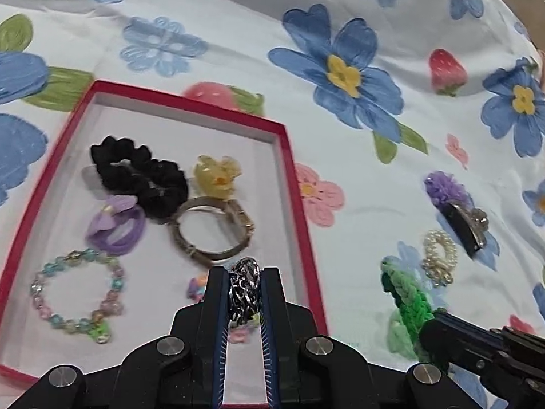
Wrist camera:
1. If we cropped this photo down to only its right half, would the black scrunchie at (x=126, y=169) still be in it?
no
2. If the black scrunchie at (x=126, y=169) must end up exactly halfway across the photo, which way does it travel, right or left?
right
